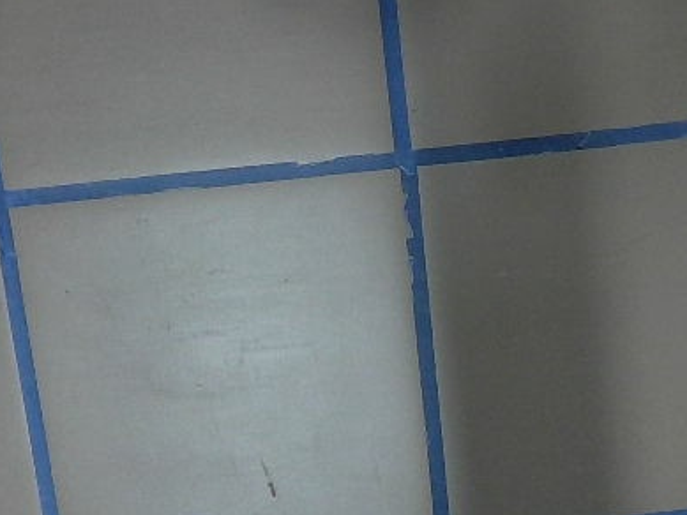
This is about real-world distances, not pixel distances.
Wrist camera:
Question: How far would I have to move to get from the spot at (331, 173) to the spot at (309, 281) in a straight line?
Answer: 66 mm

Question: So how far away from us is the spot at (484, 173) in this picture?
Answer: 473 mm

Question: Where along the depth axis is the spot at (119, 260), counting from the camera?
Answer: 495 mm

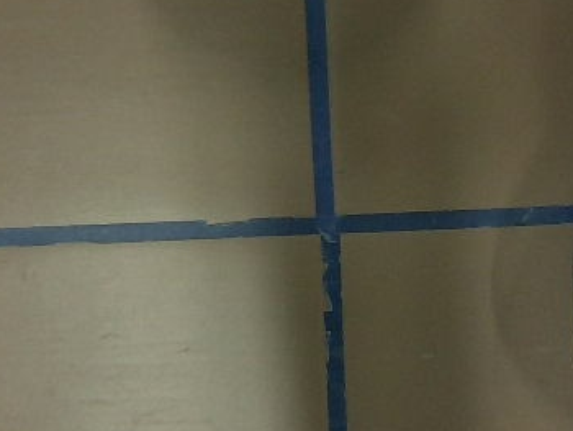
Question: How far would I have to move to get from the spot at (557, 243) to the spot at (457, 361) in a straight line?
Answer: 83 mm

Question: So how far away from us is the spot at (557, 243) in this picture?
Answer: 401 mm

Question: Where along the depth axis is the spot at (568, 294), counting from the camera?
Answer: 406 mm

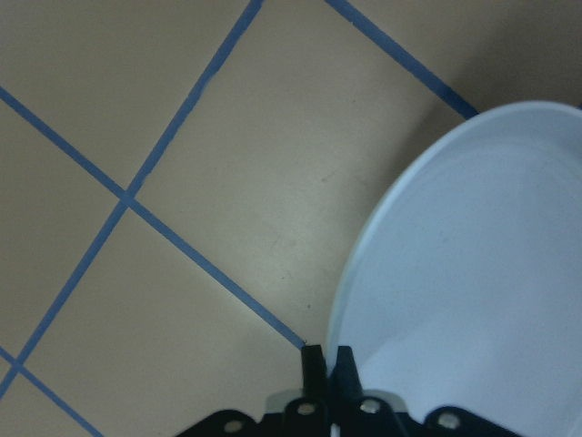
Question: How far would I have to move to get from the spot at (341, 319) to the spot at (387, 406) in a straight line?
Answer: 46 mm

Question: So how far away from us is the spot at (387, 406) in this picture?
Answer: 114 mm

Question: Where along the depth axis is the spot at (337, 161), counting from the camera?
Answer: 338 mm

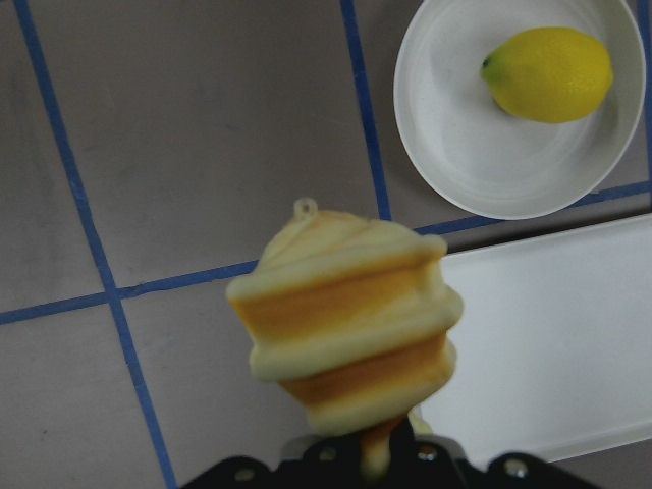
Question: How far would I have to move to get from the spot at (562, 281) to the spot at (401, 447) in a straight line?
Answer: 360 mm

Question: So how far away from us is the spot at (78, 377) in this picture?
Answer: 412 mm

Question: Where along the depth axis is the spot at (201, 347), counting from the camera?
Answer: 415 mm

